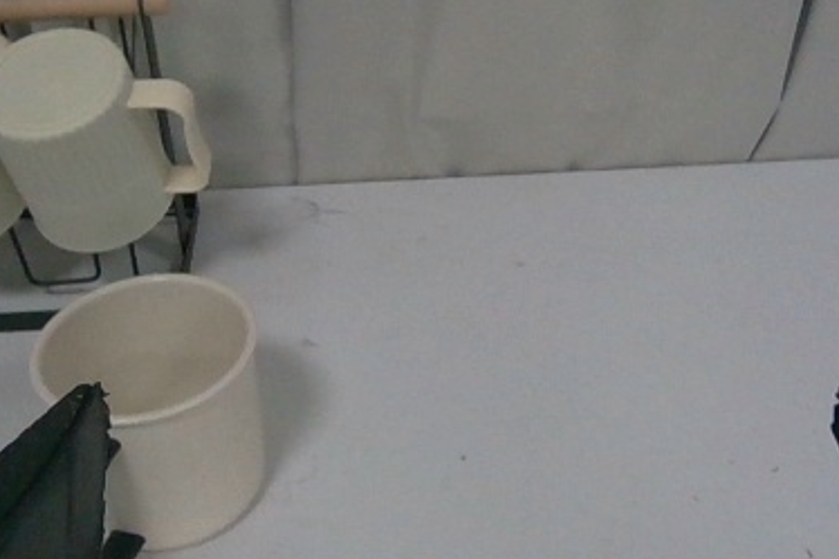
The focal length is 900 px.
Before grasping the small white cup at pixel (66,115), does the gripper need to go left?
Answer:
yes
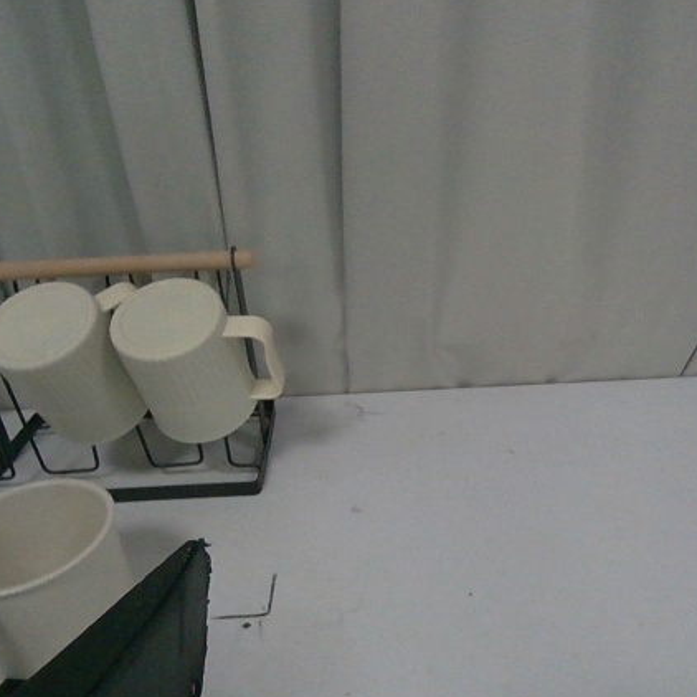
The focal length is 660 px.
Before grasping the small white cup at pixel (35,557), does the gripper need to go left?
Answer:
yes
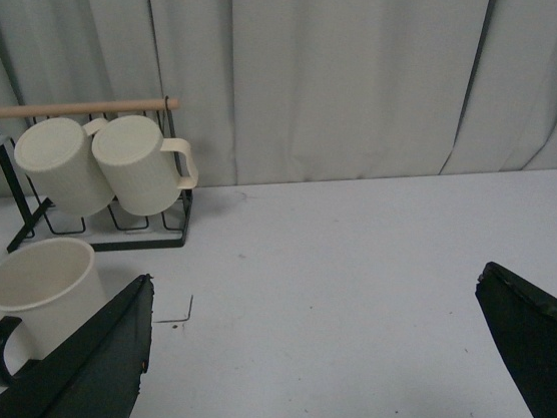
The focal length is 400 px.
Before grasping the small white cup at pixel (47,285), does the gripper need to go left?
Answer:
yes
